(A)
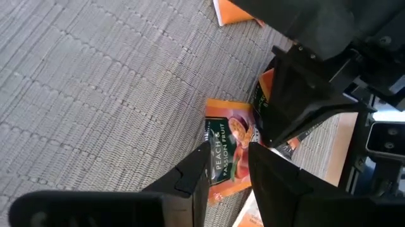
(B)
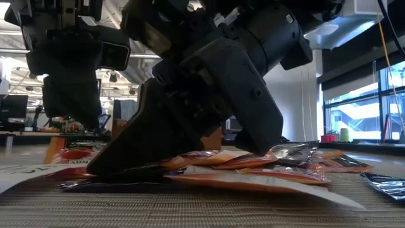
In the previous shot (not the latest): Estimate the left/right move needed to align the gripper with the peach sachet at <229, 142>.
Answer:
0.8 cm right
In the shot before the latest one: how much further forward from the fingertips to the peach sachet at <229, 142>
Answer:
3.8 cm
